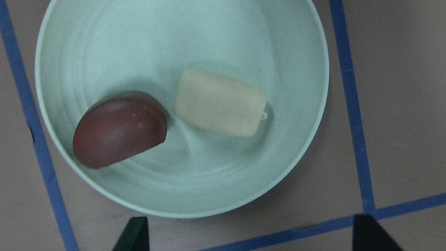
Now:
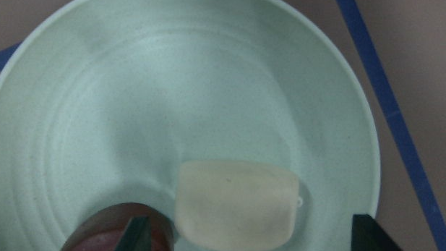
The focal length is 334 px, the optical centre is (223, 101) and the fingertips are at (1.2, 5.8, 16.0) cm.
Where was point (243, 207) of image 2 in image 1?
[224, 102]
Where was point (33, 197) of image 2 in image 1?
[71, 73]
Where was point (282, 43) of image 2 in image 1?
out of view
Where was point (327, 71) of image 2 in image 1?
[304, 24]
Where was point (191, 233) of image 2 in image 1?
[184, 111]
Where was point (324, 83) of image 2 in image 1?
[300, 33]
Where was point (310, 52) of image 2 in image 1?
[295, 7]
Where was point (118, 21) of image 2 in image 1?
out of view
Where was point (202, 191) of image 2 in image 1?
[198, 86]
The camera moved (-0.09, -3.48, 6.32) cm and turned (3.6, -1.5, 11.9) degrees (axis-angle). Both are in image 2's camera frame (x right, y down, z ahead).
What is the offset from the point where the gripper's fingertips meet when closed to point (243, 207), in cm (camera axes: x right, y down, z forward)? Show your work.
Same point in image 1: (224, 102)
Lens distortion: small
With the camera's turn undone = (224, 102) rotated by (-3.6, 1.5, -11.9) degrees = (235, 122)
Parallax in y = 122 − 207 = -85 px
Pixels from centre = 122 − 101 = 21 px
Depth = (focal length × move down − pixels from centre × move ahead) / parallax = (334 × (-3.48) − 21 × 6.32) / (-85) = (-1162.32 − 132.72) / (-85) = -1295.04 / (-85) = 15.2 cm
Right of the camera = (x − centre x) × depth / focal length = (243 − 223) × 15.2 / 334 = 0.9 cm
Down from the camera = (y − centre y) × depth / focal length = (207 − 101) × 15.2 / 334 = 4.8 cm
From the fingertips = (right, down, depth) − fingertips = (0.9, 4.8, 15.2) − (1.2, 5.8, 16.0) = (-0.3, -1.0, -0.8) cm
Would the fingertips close on that exact spot? maybe
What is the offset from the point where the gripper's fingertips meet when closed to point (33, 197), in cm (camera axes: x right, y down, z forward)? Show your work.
Same point in image 1: (71, 73)
Lens distortion: small
With the camera's turn undone = (71, 73) rotated by (-3.6, 1.5, -11.9) degrees = (81, 125)
Parallax in y = 125 − 197 = -72 px
Pixels from centre = 125 − 101 = 24 px
Depth = (focal length × move down − pixels from centre × move ahead) / parallax = (334 × (-3.48) − 24 × 6.32) / (-72) = (-1162.32 − 151.68) / (-72) = -1314 / (-72) = 18.2 cm
Right of the camera = (x − centre x) × depth / focal length = (33 − 223) × 18.2 / 334 = -10.4 cm
Down from the camera = (y − centre y) × depth / focal length = (197 − 101) × 18.2 / 334 = 5.2 cm
From the fingertips = (right, down, depth) − fingertips = (-10.4, 5.2, 18.2) − (1.2, 5.8, 16.0) = (-11.6, -0.6, 2.2) cm
Would the fingertips close on that exact spot? no
